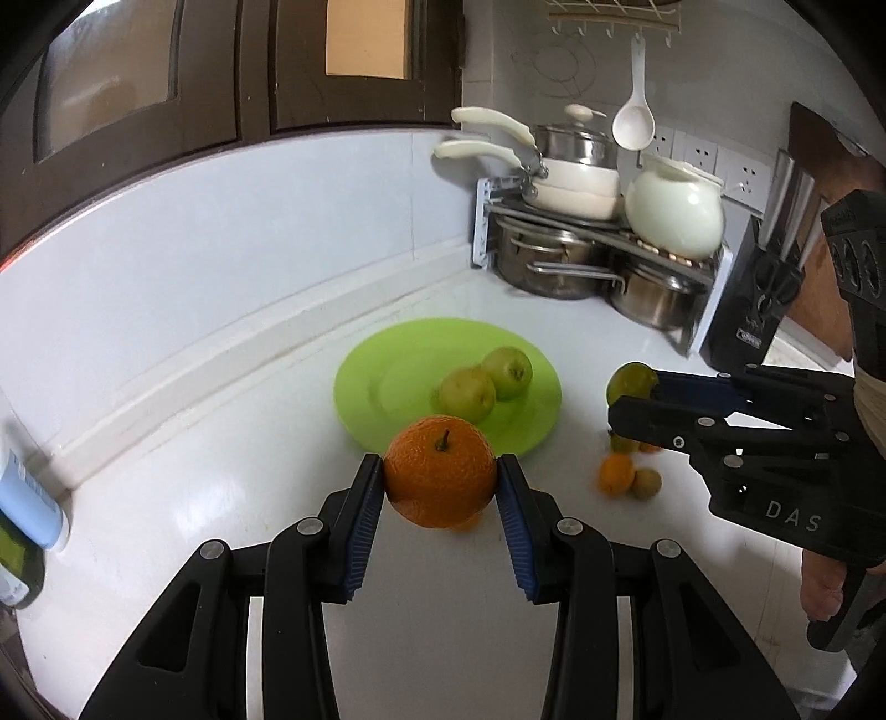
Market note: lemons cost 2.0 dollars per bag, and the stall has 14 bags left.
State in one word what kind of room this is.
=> kitchen
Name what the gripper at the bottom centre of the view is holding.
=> an orange
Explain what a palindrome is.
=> A palindrome is a word or phrase that reads the same forwards and backwards.
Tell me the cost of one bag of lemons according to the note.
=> A bag of lemons costs 2.0 dollars.
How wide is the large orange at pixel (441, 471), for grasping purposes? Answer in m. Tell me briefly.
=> The physical width of the large orange at pixel (441, 471) comes out to 0.037 m.
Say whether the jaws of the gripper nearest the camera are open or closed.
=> closed around a fruit
